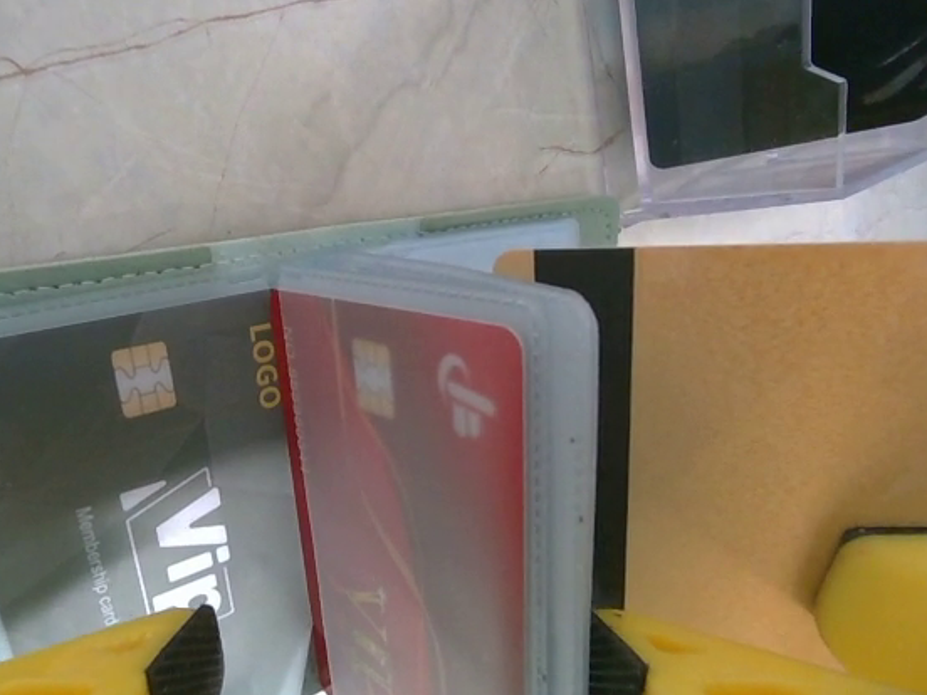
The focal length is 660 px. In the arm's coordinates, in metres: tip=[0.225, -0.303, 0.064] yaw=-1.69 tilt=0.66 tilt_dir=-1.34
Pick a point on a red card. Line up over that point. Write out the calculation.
Red card: pixel (418, 546)
Where the gripper would land: (274, 544)
Gap right in the image ≈ 0.006 m
Gap up in the image ≈ 0.012 m
Image right, in the arm's axes = (cos(yaw), sin(yaw)) = (cos(-1.69), sin(-1.69)) = (-0.119, -0.993)
Image up, in the arm's axes = (-sin(yaw), cos(yaw)) = (0.993, -0.119)
Move = gap right · image right + gap up · image up = 0.006 · (-0.119, -0.993) + 0.012 · (0.993, -0.119) = (0.011, -0.007) m
Goal = tip + move = (0.225, -0.303) + (0.011, -0.007) = (0.236, -0.310) m
Length of the move = √(0.011² + (-0.007)²) = 0.013 m
Lined up already (within 0.02 m)? 0.013 < 0.02, so yes
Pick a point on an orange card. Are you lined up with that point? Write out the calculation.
Orange card: pixel (738, 412)
Where the gripper would land: (274, 544)
Gap right in the image ≈ 0.031 m
Gap up in the image ≈ 0.034 m
Image right, in the arm's axes = (cos(yaw), sin(yaw)) = (cos(-1.69), sin(-1.69)) = (-0.119, -0.993)
Image up, in the arm's axes = (-sin(yaw), cos(yaw)) = (0.993, -0.119)
Move = gap right · image right + gap up · image up = 0.031 · (-0.119, -0.993) + 0.034 · (0.993, -0.119) = (0.030, -0.035) m
Goal = tip + move = (0.225, -0.303) + (0.030, -0.035) = (0.255, -0.338) m
Length of the move = √(0.030² + (-0.035)²) = 0.046 m
Lined up (within 0.02 m)? 0.046 ≥ 0.02, so no
